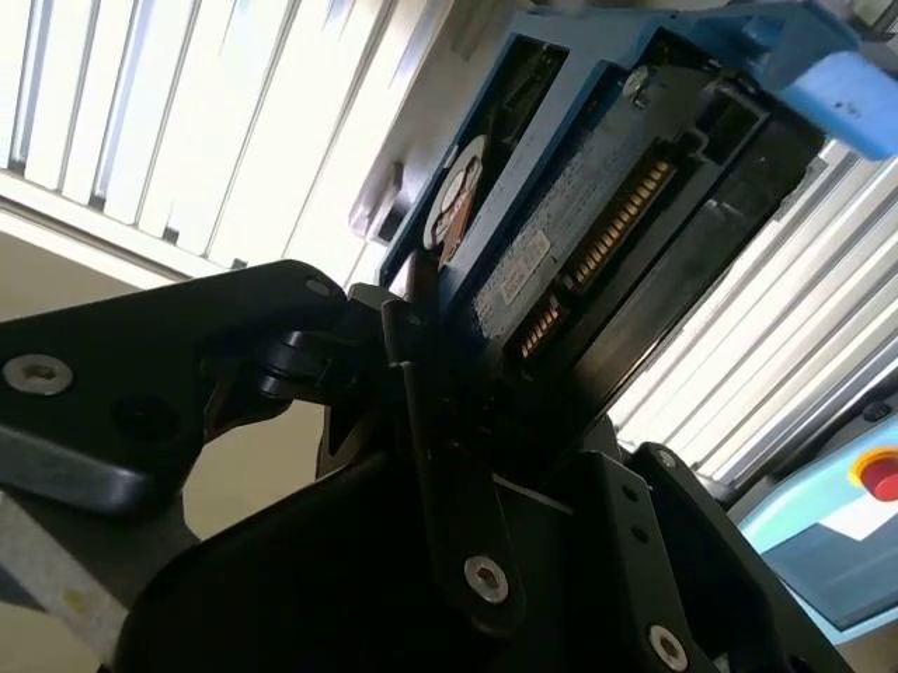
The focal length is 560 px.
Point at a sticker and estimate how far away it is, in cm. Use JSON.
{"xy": [538, 246], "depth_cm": 11.3}
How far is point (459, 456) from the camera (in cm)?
8.4
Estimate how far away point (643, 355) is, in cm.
9.6
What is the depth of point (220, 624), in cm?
5.7
